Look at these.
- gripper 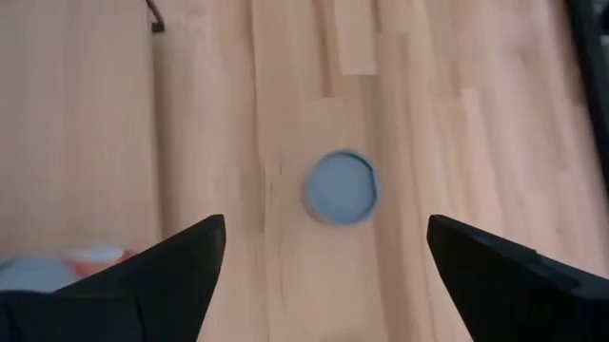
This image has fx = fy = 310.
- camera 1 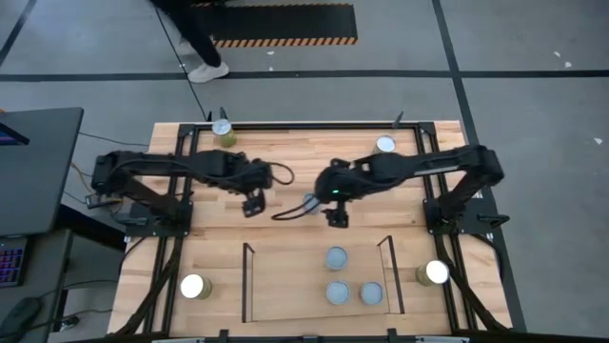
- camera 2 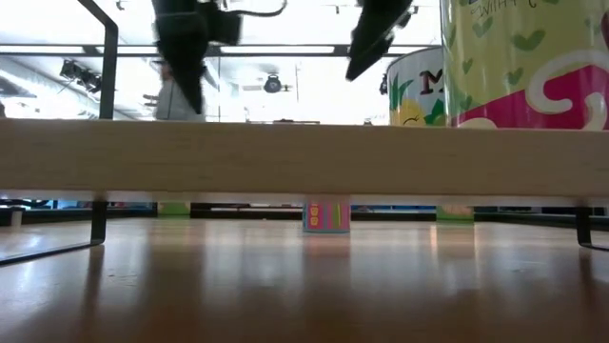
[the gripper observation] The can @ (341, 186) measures 7.9 centimetres across.
